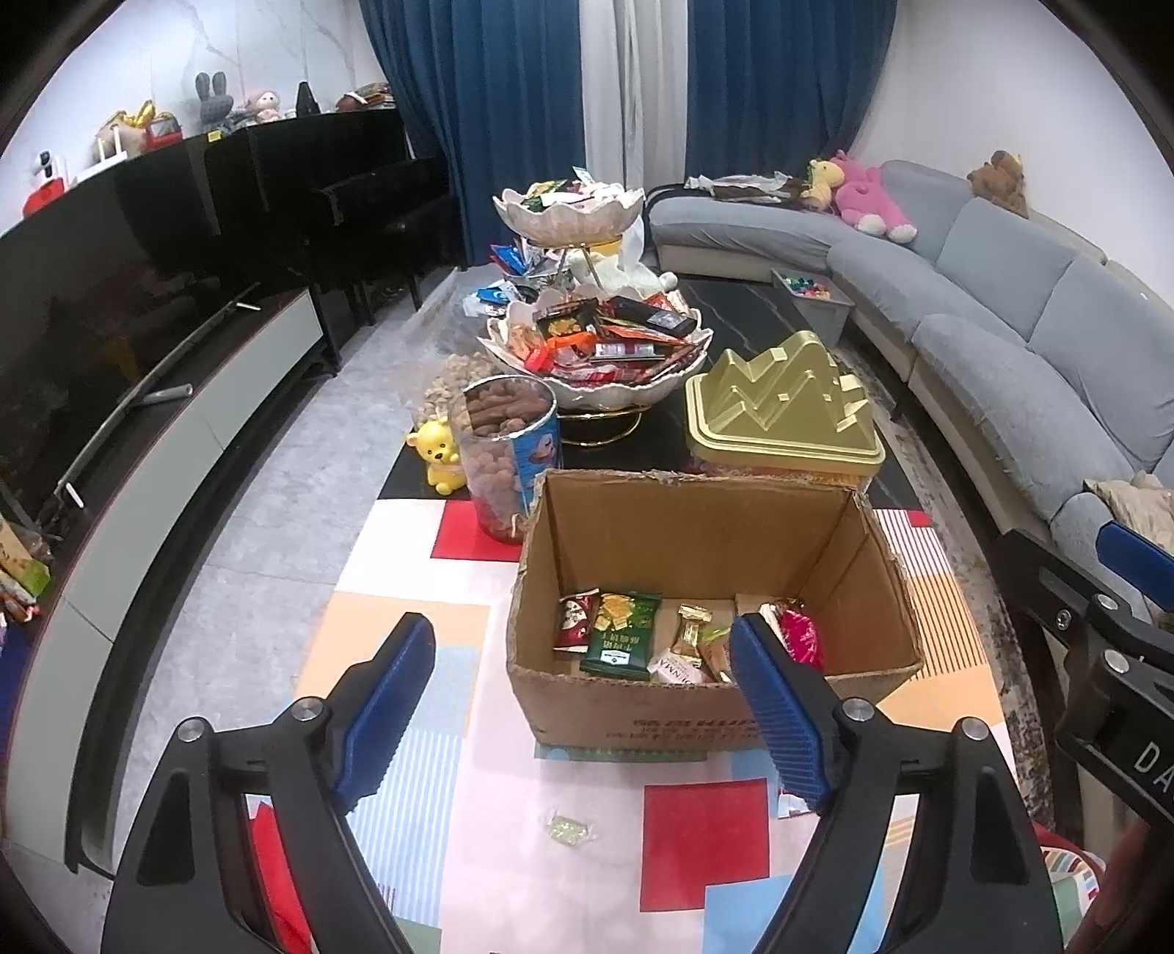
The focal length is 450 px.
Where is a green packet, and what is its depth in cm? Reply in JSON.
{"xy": [621, 630], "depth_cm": 34.6}
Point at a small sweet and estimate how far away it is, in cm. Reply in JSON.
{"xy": [572, 637], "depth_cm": 35.3}
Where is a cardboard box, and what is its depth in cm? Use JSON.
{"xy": [706, 541], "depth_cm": 33.9}
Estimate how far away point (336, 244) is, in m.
1.399
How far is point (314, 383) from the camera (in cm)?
154.9
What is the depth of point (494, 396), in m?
0.423
